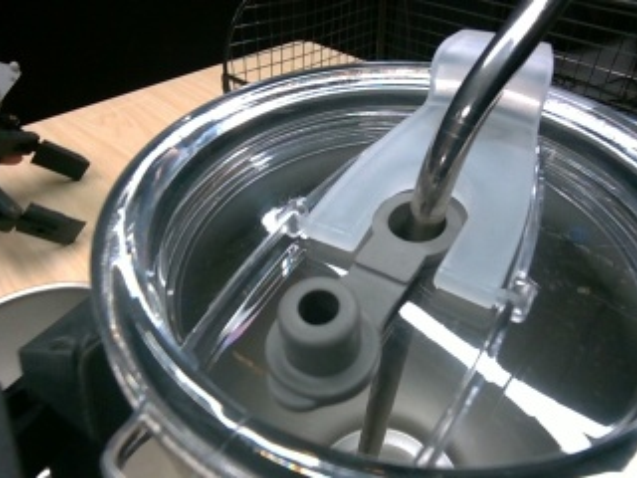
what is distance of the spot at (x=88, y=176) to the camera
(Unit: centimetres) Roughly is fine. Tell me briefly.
From the viewpoint of this photo, the spot at (x=88, y=176) is 43 centimetres away.
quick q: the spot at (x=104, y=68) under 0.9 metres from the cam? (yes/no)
no
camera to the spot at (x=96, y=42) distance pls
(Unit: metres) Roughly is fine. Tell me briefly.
Measured from the camera, the spot at (x=96, y=42) is 1.13 metres away.
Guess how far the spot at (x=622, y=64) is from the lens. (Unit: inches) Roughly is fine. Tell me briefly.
From the viewpoint of this photo, the spot at (x=622, y=64) is 71 inches away.
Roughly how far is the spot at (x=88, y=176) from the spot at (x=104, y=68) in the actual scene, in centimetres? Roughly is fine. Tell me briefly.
The distance separating the spot at (x=88, y=176) and the spot at (x=104, y=68) is roughly 90 centimetres.
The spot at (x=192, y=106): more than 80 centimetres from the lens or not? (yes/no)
no
